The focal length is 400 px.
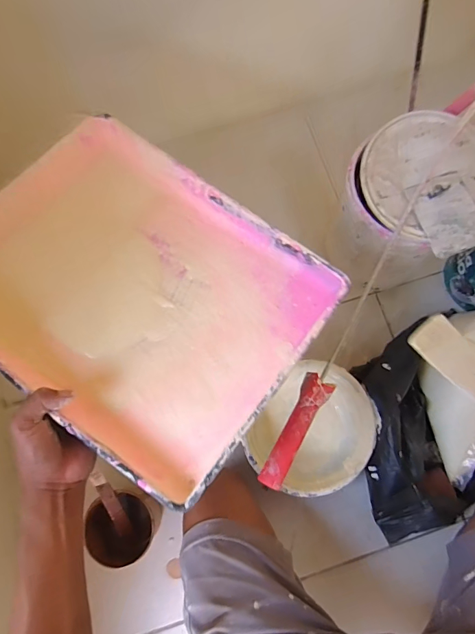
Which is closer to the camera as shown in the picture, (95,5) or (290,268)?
(290,268)

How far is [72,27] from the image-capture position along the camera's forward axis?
27.20 inches

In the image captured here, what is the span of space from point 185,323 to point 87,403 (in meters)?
0.127

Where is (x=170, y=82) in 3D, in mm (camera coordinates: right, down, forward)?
(-113, -402, 750)

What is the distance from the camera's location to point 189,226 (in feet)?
1.576

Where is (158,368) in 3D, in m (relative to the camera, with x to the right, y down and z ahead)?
(-0.081, 0.056, 0.417)

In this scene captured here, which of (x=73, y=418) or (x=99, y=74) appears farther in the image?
(x=99, y=74)

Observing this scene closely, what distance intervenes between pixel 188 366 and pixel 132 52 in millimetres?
591

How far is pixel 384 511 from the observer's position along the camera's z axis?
53.1cm

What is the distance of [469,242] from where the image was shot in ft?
1.692

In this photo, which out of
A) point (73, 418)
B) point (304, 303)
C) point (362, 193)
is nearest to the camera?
point (73, 418)

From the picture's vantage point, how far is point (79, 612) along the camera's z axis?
1.047 ft

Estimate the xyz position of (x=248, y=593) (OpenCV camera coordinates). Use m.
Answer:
(0.014, 0.323, 0.435)

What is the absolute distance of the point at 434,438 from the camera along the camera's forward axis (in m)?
0.617

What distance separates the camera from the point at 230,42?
2.397 ft

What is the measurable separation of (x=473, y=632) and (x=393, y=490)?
0.587 ft

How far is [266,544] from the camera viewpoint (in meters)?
0.496

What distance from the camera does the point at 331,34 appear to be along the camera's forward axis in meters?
0.717

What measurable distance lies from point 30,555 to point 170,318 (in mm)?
247

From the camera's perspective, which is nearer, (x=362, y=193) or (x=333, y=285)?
(x=333, y=285)

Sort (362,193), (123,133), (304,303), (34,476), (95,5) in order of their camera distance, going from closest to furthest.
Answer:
1. (34,476)
2. (304,303)
3. (123,133)
4. (362,193)
5. (95,5)

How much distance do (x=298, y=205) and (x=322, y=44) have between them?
26.0 centimetres
